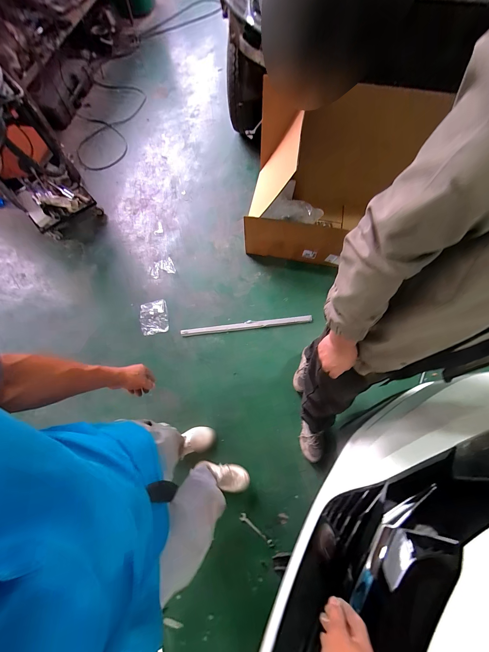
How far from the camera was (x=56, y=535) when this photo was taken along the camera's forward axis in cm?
20.7

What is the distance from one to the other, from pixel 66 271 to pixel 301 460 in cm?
184.5

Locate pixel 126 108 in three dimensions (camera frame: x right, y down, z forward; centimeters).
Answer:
(-90.7, -167.2, 188.9)

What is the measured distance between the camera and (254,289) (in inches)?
60.49

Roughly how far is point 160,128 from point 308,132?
1.210 metres

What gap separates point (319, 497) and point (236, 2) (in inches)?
75.85

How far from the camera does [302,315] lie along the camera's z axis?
147.6cm

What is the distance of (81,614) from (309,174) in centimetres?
180.7

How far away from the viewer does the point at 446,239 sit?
0.913 feet

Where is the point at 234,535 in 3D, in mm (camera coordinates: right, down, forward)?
(-44, 956, 1122)

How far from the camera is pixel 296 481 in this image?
1.199m

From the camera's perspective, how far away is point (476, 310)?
32.5 cm

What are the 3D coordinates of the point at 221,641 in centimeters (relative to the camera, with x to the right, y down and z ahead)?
(-9.7, 132.4, 103.2)

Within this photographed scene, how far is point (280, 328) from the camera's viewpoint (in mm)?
1451

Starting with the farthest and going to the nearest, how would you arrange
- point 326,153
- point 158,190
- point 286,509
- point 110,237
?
1. point 158,190
2. point 110,237
3. point 326,153
4. point 286,509

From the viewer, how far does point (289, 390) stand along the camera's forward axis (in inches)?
51.45

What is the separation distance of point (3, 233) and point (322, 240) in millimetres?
2098

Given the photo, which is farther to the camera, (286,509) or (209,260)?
(209,260)

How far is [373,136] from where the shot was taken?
1.280 meters

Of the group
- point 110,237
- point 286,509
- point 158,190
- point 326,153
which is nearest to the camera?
point 286,509

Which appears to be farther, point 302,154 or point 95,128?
point 95,128

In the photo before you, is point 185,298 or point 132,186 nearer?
point 185,298

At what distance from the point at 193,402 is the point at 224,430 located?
22.3 cm
